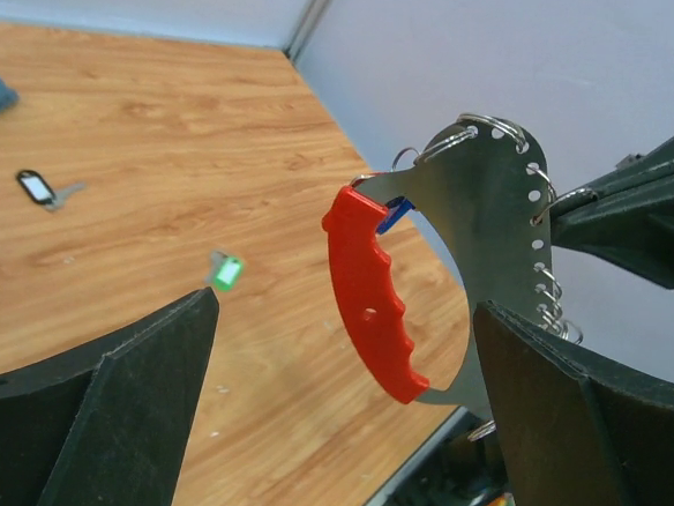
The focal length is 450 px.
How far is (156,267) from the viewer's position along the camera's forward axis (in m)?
0.483

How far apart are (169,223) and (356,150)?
1.353ft

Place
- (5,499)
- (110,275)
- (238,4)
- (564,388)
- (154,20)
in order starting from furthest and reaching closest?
(238,4) → (154,20) → (110,275) → (564,388) → (5,499)

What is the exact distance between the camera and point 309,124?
2.628ft

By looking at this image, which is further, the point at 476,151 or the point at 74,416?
the point at 476,151

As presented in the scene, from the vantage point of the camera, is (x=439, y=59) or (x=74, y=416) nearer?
(x=74, y=416)

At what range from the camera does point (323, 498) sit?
43.4 centimetres

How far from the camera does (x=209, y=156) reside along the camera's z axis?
2.039 feet

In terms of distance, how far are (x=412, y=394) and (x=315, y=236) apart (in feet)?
1.501

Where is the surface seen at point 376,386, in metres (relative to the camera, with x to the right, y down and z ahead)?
(0.048, 0.162, 0.546)

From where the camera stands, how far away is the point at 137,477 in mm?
97

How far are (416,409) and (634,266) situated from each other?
42.2 cm

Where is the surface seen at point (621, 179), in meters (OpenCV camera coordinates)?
(0.103, -0.027, 0.160)

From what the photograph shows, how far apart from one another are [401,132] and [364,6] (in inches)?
9.37

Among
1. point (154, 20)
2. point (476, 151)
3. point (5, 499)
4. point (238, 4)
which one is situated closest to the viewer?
point (5, 499)

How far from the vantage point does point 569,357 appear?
94mm

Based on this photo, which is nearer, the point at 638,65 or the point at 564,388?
the point at 564,388

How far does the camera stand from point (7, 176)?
17.89 inches

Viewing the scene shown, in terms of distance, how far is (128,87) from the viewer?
2.025 ft

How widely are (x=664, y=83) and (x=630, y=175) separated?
1.782ft

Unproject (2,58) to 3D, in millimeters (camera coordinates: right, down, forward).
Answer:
(-396, -230, 535)

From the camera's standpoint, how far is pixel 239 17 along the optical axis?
0.805m

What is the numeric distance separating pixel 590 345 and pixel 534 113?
0.372m
